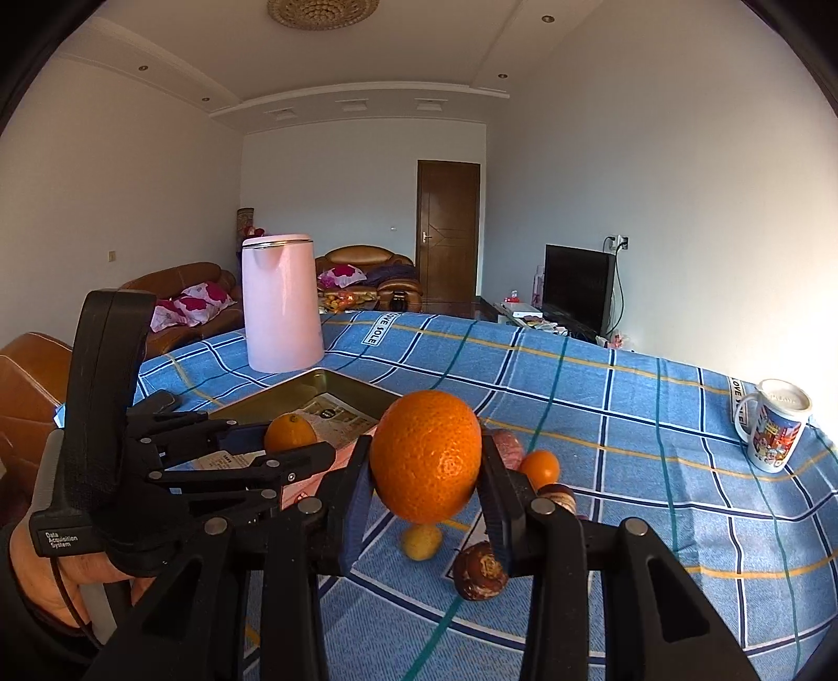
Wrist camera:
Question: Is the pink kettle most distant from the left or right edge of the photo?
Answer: right

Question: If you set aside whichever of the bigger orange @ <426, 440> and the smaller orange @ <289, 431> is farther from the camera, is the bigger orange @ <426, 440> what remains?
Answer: yes

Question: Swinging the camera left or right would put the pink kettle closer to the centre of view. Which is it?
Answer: left

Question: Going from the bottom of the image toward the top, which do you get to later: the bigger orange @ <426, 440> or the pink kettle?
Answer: the pink kettle

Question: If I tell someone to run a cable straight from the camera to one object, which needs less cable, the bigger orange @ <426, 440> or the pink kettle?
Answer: the bigger orange

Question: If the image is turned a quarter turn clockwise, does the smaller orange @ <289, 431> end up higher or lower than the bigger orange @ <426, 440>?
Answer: higher

